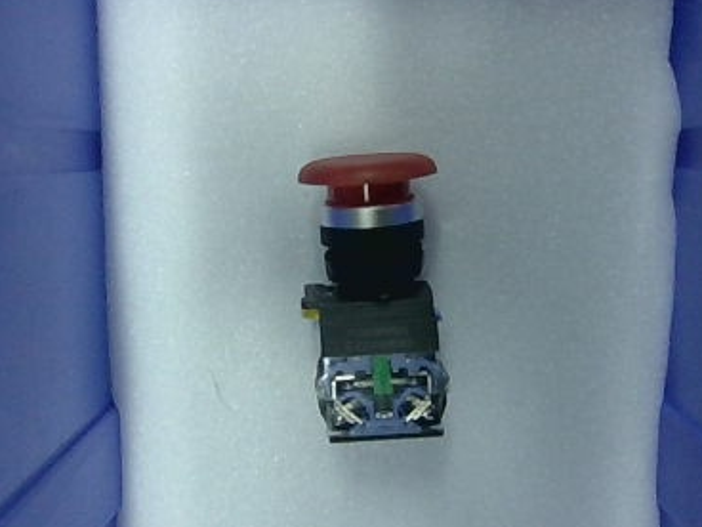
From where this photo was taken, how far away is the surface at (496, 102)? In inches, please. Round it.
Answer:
about 10 in
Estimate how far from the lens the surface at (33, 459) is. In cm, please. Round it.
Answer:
about 22 cm
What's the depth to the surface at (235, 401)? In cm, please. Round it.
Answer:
about 27 cm
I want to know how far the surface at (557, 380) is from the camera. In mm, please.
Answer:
about 273 mm
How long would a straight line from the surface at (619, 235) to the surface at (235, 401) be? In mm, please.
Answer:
about 128 mm
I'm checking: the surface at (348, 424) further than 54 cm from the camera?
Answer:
no
